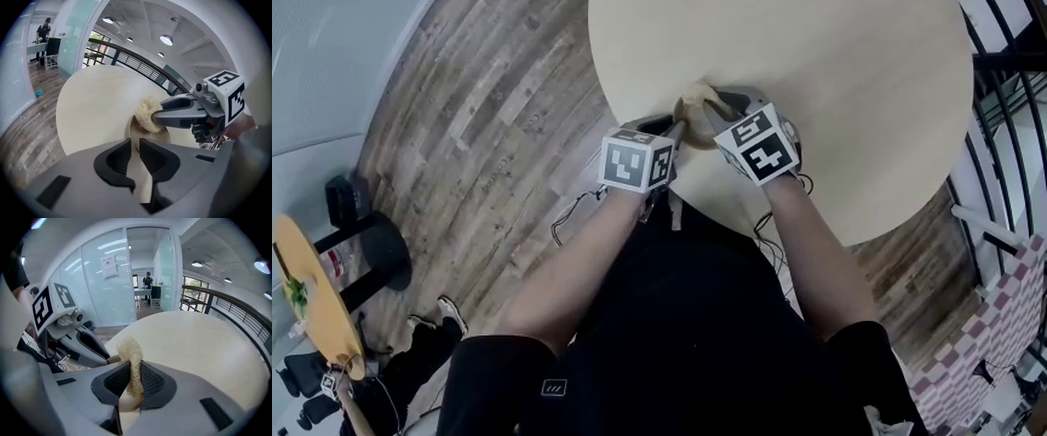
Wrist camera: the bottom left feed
point (x=139, y=271) observed depth - 10.6 ft.
point (x=141, y=305) z distance from camera - 10.5 ft.
greater camera distance (point (x=171, y=287), point (x=108, y=330)) - Point (x=108, y=330).
3D distance between point (x=97, y=286) and point (x=141, y=305) - 7.7 ft.
